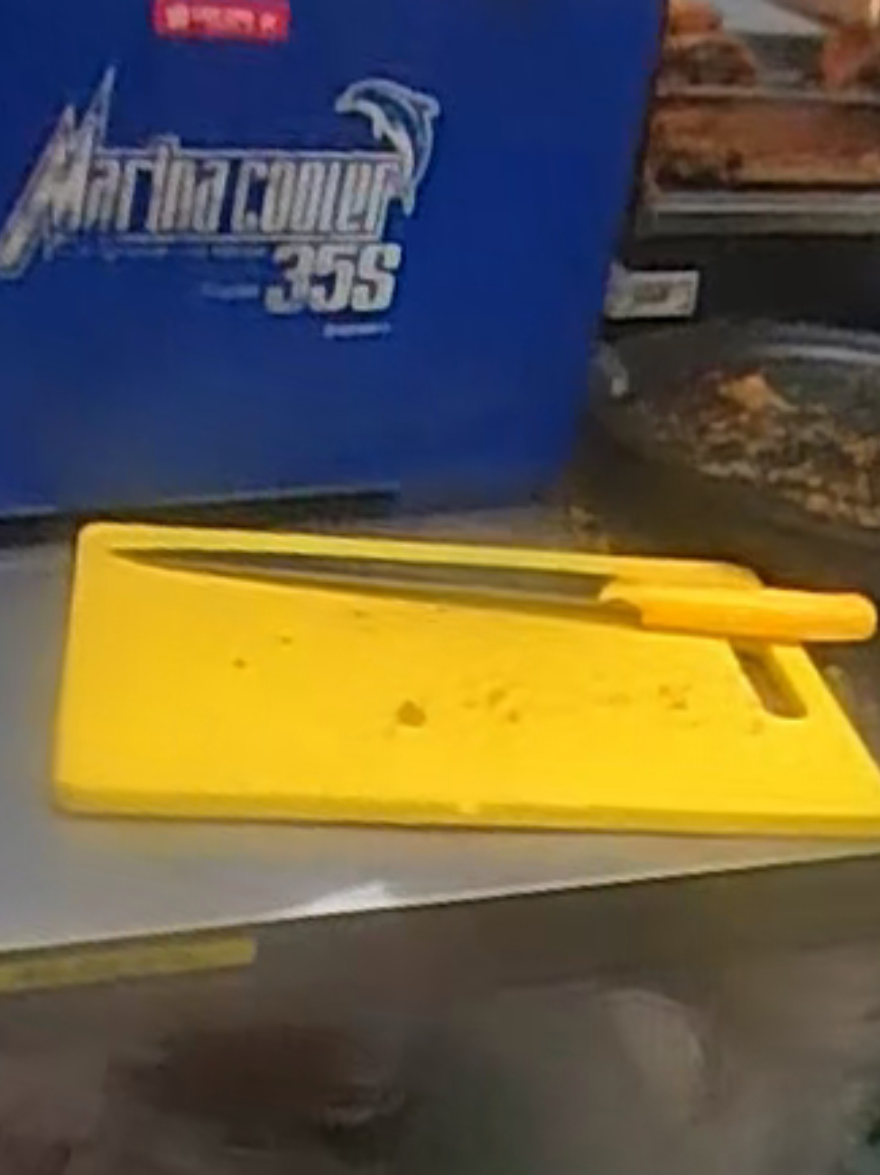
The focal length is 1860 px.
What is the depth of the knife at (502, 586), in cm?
90.6
